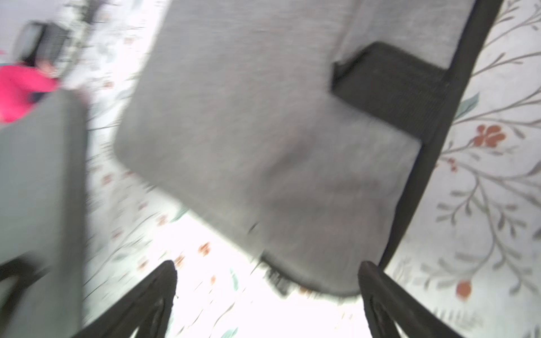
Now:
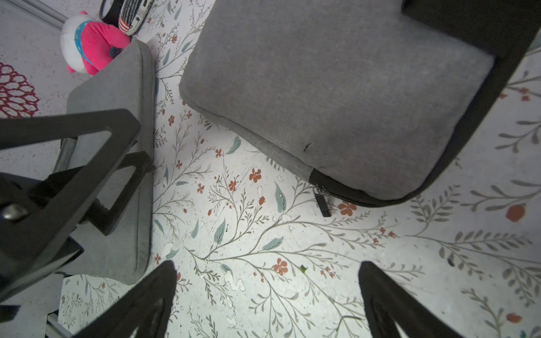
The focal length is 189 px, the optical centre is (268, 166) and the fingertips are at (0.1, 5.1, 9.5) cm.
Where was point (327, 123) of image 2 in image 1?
[271, 202]
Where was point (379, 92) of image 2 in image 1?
[319, 171]
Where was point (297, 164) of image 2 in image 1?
[246, 242]
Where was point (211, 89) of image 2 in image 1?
[147, 151]
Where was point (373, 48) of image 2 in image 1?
[309, 123]
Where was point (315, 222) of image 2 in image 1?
[272, 305]
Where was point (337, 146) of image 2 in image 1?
[285, 228]
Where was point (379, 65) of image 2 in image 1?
[316, 142]
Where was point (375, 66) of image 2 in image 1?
[313, 142]
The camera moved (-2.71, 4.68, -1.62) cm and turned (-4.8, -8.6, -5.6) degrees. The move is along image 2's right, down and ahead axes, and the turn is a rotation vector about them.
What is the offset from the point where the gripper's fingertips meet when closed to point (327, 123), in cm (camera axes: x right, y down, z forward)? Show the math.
Match in image 1: (271, 202)
Lens distortion: small, but non-square pixels can throw off triangulation
Estimated depth ≈ 15.5 cm
Right of the camera ≈ 4.9 cm
Down from the camera ≈ -3.3 cm
From the fingertips = (right, down, depth) - fingertips = (4.9, -3.3, 15.5) - (0.1, 5.1, 9.5) = (4.8, -8.4, 6.0) cm
Between the fingers? no
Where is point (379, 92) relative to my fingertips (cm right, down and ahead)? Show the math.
Match in image 1: (319, 171)
Lens distortion: small, but non-square pixels can throw off triangulation
Estimated depth ≈ 13.8 cm
Right of the camera ≈ 8.1 cm
Down from the camera ≈ -5.0 cm
From the fingertips = (right, down, depth) - fingertips = (8.1, -5.0, 13.8) - (0.1, 5.1, 9.5) = (8.0, -10.1, 4.3) cm
Between the fingers? no
